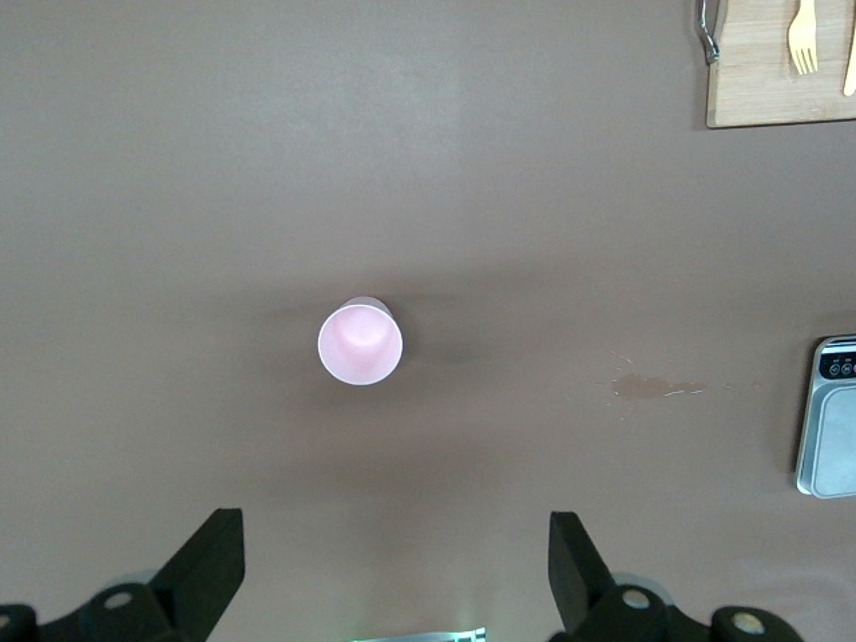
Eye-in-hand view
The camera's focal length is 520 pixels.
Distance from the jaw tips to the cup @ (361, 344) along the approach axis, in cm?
38.4
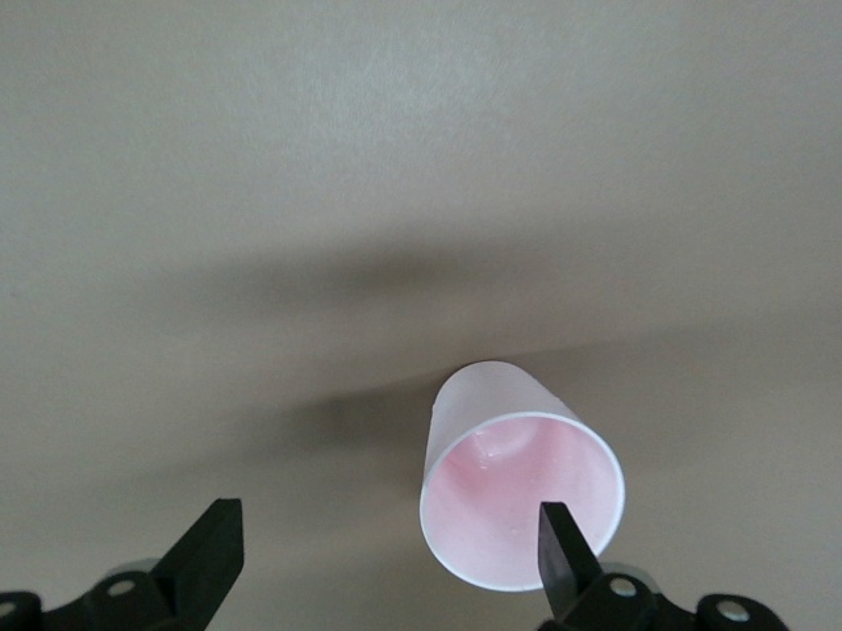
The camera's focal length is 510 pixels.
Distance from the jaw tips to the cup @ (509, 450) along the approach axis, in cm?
9.9
